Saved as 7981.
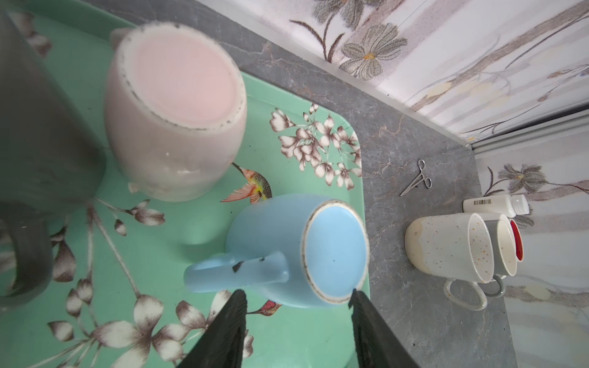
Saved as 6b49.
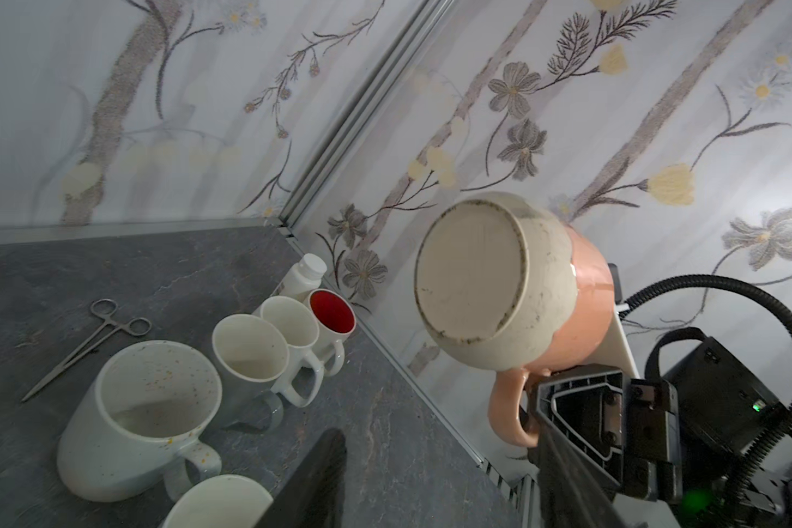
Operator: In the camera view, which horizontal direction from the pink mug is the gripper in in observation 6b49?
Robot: left
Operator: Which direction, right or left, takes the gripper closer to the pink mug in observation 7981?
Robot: left
